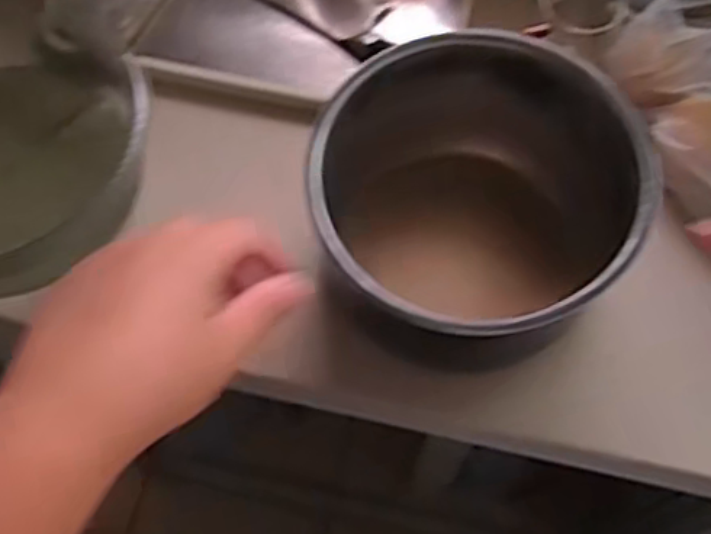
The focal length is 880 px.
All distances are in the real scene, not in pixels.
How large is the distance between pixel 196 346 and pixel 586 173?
1.391 ft

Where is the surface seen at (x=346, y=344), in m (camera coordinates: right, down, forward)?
(-0.007, 0.062, 0.697)

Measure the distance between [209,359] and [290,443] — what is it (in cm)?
109.1

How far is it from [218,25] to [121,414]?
582 millimetres

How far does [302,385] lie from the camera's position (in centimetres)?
70.7

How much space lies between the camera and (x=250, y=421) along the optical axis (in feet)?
4.574

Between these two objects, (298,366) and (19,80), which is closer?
(298,366)

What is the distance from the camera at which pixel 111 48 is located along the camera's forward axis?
0.788 m

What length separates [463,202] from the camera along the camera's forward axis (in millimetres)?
731

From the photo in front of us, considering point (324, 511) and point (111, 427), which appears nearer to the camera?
point (111, 427)

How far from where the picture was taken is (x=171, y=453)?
135.3cm

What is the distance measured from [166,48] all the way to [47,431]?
0.569 metres

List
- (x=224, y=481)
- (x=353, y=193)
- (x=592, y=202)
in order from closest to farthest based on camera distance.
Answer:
(x=592, y=202) → (x=353, y=193) → (x=224, y=481)

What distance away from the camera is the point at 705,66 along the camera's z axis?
708mm

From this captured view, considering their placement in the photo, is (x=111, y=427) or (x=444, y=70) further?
(x=444, y=70)

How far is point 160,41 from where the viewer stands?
31.35 inches

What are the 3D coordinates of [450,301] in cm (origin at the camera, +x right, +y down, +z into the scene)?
(8.1, 2.9, 75.1)

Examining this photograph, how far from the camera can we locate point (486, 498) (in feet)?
4.487

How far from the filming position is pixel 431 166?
73.0 cm

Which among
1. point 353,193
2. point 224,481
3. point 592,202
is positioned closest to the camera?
point 592,202

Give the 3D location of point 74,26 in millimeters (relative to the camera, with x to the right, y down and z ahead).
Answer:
(-254, -217, 794)

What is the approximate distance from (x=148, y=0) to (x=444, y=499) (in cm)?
90.6

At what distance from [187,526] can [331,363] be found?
2.527 feet
